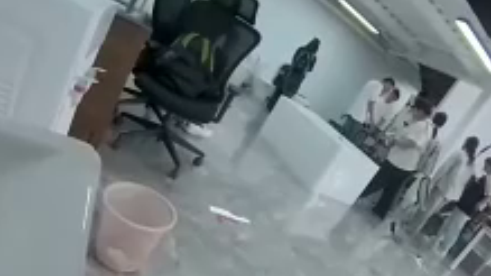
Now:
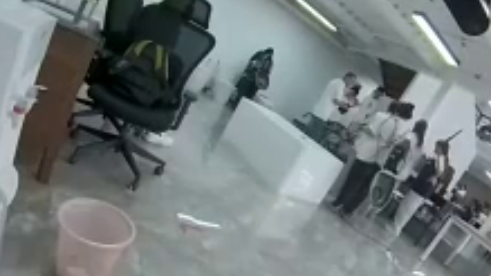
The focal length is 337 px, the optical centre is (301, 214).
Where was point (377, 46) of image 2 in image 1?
[418, 50]
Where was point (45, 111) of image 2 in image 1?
[99, 94]
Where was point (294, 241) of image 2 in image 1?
[326, 240]
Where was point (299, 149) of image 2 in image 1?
[334, 149]
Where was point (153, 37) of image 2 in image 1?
[200, 30]
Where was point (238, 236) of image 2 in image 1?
[272, 231]
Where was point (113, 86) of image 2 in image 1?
[159, 76]
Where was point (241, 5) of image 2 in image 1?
[285, 4]
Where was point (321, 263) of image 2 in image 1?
[351, 264]
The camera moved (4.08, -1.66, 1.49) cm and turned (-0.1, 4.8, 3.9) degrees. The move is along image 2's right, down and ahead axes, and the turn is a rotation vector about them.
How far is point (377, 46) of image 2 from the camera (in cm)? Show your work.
Match in image 1: (418, 50)
Lens distortion: too large to triangulate
Estimated depth ≈ 543.1 cm
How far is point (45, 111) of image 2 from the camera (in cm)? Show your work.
Match in image 1: (99, 94)
Lens distortion: too large to triangulate
Estimated depth ≈ 116.4 cm
